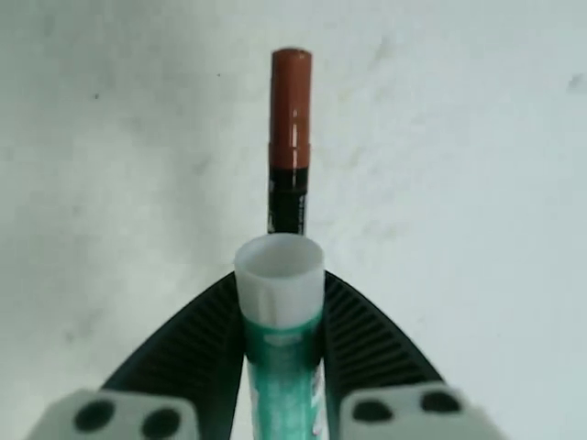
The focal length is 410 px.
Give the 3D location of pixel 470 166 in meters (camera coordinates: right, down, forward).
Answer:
(0.098, -0.032, 0.243)

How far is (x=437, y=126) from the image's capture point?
23.1 centimetres

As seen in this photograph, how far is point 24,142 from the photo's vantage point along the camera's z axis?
0.548ft

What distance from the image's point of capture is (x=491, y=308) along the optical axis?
0.875 ft

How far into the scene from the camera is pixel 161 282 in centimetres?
19.4

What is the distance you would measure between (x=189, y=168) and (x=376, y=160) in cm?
9.7

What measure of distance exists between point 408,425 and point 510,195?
0.719ft

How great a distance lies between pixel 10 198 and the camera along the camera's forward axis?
0.554 feet

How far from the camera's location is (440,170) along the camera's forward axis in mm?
237

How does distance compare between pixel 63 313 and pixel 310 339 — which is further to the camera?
pixel 63 313

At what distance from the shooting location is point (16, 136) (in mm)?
166

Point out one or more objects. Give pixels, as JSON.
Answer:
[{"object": "white-capped teal tube", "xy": [280, 276]}, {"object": "brown-capped pen", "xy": [291, 137]}]

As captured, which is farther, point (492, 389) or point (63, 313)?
point (492, 389)

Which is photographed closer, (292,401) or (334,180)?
(292,401)

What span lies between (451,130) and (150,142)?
0.527 feet

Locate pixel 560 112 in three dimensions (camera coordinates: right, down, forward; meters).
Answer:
(0.161, -0.068, 0.260)

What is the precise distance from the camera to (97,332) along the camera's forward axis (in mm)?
188

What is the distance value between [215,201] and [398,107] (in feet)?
0.356
